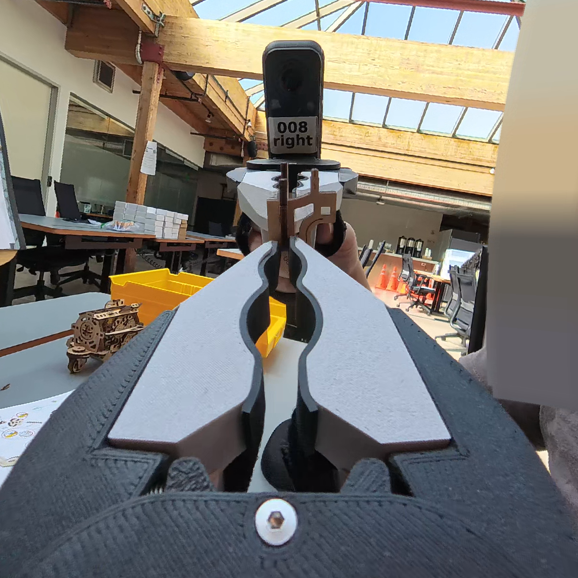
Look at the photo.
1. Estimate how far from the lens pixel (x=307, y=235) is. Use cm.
The camera is 16.4 cm from pixel (x=307, y=235).
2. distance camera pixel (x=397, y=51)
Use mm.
Roughly 4058 mm from the viewpoint.
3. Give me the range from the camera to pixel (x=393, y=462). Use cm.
6.3 cm, roughly.
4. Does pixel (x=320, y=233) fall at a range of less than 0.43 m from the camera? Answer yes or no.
Yes
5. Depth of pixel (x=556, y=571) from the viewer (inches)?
Roughly 2.0 in.
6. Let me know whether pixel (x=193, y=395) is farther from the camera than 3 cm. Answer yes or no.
Yes
